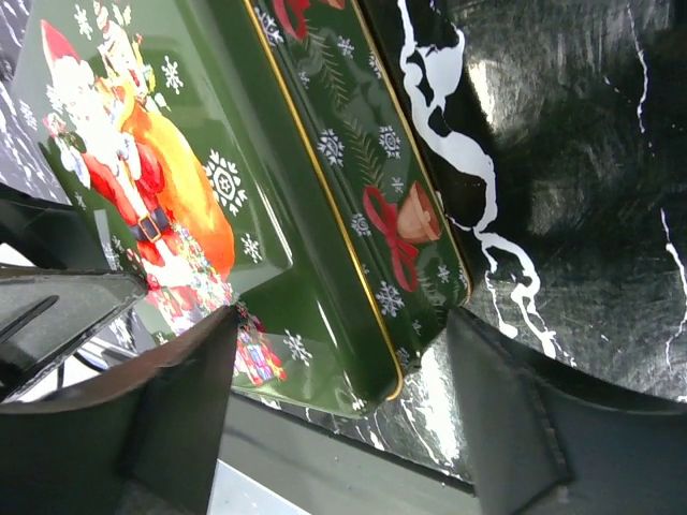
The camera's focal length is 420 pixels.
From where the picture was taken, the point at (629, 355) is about 138 mm away.
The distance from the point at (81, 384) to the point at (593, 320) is 146 mm.
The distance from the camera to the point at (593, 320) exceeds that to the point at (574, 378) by 58 mm.
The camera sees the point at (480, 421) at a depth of 109 mm.
